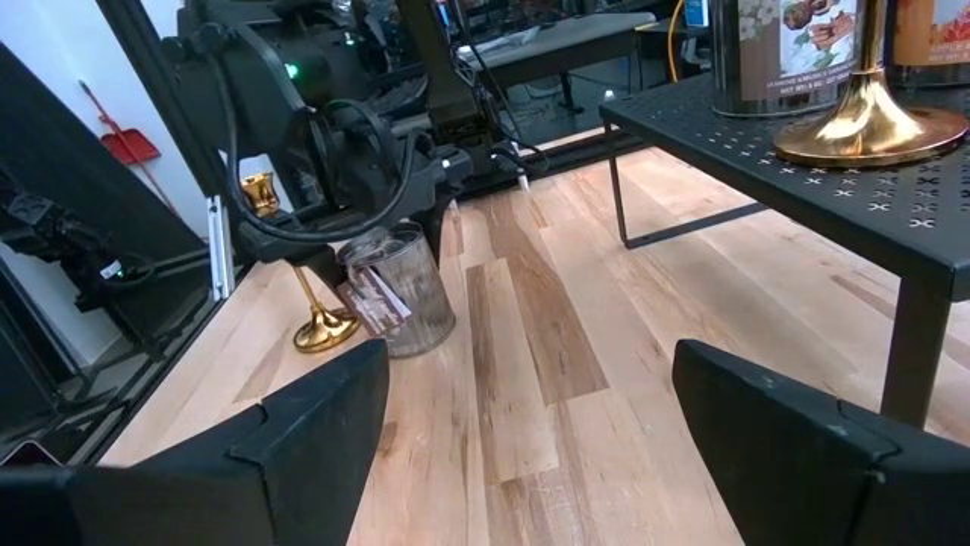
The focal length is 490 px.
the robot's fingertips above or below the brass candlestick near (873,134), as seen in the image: below
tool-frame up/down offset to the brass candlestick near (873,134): 1.6 inches up
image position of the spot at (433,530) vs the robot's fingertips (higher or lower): lower
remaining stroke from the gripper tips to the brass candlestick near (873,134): 4.2 inches
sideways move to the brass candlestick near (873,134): 5.5 inches right
